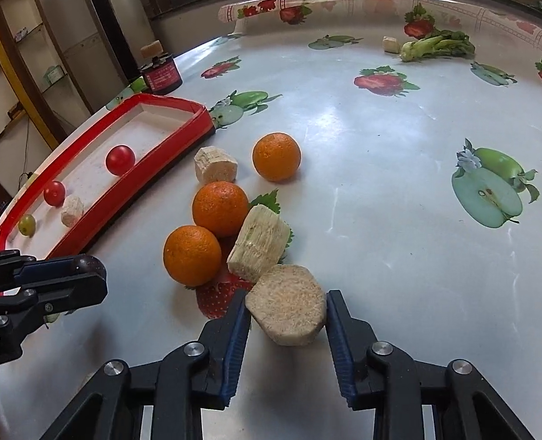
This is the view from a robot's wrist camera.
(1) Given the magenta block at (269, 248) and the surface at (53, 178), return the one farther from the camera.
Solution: I can't spot any magenta block.
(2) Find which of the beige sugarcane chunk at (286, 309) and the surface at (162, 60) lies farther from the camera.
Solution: The farther one is the surface at (162, 60).
